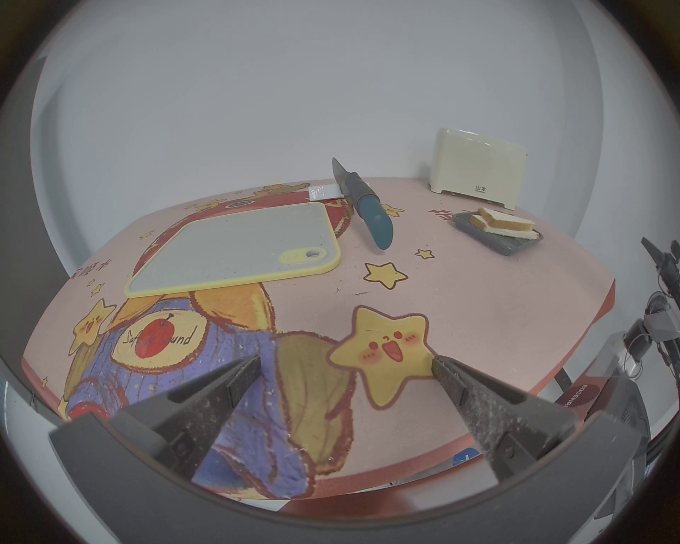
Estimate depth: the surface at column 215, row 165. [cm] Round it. 42 cm
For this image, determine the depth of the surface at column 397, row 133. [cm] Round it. 47 cm
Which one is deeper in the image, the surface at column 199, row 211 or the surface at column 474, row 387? the surface at column 199, row 211
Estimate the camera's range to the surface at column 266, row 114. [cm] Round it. 38 cm
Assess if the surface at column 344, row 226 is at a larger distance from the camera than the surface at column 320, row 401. yes
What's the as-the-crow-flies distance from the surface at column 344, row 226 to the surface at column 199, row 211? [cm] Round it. 35 cm
